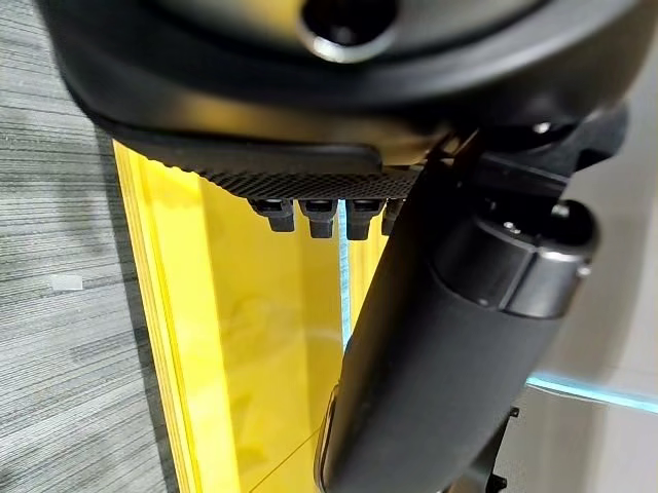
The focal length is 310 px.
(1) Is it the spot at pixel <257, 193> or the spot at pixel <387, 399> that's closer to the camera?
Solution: The spot at pixel <387, 399>
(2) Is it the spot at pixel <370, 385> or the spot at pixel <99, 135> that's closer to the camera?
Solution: The spot at pixel <370, 385>
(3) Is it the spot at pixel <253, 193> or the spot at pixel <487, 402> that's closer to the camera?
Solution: The spot at pixel <487, 402>
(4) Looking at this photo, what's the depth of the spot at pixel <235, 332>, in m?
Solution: 0.565 m
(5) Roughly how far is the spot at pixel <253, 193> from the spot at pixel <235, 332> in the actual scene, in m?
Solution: 0.522 m
